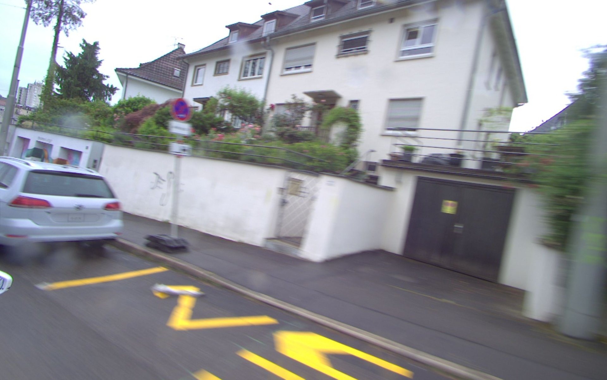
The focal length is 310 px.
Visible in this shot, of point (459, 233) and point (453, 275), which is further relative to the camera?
point (459, 233)

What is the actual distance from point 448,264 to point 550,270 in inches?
122

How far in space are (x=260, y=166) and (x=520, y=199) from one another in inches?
240

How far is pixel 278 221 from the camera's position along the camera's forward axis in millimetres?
7706

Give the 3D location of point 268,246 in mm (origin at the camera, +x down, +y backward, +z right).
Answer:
(1089, -7370, -869)

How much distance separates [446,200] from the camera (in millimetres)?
7827

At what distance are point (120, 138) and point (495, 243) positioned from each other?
12.6 metres

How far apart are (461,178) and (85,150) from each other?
46.2ft

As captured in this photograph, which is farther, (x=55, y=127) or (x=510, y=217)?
(x=55, y=127)

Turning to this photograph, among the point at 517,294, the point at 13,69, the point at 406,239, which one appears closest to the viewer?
the point at 517,294

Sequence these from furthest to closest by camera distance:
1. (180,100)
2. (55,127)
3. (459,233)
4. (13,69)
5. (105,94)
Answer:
(105,94) > (13,69) > (55,127) > (459,233) > (180,100)

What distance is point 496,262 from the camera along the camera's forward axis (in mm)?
7064

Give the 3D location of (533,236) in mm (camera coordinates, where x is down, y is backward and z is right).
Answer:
(788, -6751, 4950)

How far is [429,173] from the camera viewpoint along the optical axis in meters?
8.10

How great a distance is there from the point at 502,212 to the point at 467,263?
4.52 feet

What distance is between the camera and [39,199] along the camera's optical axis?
177 inches

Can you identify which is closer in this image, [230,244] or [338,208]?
[338,208]

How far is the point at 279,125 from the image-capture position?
44.7 ft

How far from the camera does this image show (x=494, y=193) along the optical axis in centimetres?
721

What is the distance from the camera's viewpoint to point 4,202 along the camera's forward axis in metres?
4.45

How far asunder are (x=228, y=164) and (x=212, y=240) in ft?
6.80

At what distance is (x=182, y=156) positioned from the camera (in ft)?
19.1

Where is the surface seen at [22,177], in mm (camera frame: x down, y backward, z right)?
(-304, -4612, -4179)
